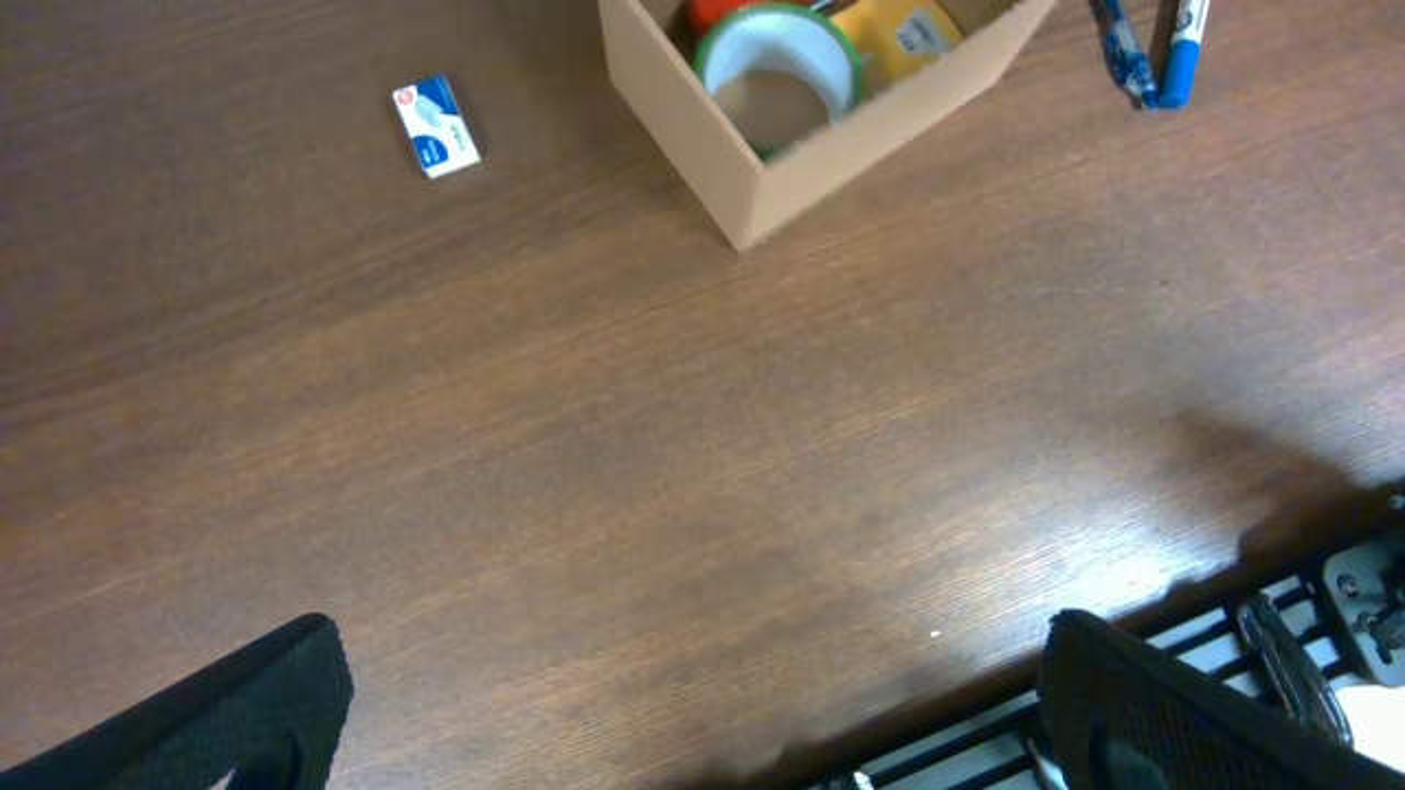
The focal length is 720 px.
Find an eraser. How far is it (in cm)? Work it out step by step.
Location: (431, 117)
Edge pixels: (417, 82), (453, 169)
Size in the image = √((453 - 417)² + (169 - 82)²) = 94 px
Physical size ≈ 5.5 cm
Distance from the camera = focal length · physical size / size in the image = 720 · 5.5 / 94 = 42.1 cm
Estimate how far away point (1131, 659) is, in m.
0.078
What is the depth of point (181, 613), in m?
0.370
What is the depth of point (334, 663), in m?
0.093
